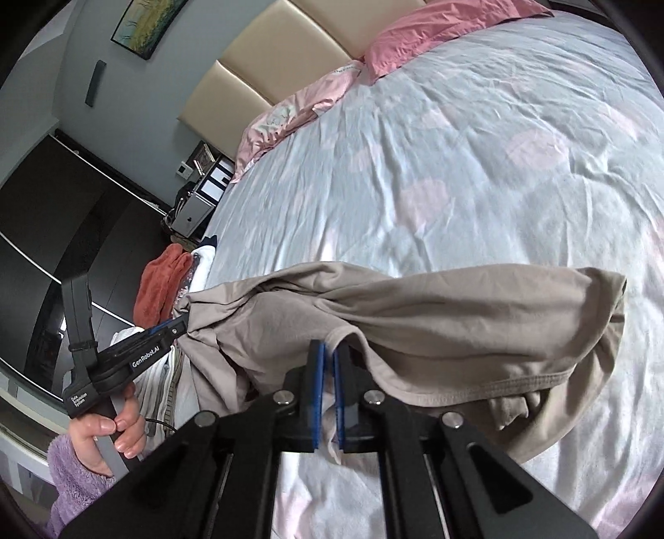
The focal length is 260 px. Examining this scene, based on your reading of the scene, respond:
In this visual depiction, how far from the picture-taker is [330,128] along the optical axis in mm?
583

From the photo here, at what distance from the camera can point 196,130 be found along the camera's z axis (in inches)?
45.70

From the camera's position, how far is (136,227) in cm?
151.1

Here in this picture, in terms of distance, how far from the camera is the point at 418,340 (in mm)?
151

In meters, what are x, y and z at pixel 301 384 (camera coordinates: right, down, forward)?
(-0.010, 0.040, 0.090)

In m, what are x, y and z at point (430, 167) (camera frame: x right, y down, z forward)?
(0.122, -0.134, 0.267)

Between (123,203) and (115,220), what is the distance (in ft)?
0.555

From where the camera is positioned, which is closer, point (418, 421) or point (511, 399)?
point (418, 421)

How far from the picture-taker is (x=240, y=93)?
3.251ft

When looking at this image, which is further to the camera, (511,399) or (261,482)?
(511,399)

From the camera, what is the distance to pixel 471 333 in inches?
5.09

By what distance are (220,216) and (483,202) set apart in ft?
3.122

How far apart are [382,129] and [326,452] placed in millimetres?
483

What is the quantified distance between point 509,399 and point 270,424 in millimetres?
126

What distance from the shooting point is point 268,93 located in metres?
0.998

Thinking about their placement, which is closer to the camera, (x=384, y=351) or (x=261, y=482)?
(x=261, y=482)

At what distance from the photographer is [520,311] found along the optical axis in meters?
0.117

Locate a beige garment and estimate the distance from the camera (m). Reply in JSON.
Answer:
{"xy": [436, 315], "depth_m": 0.146}
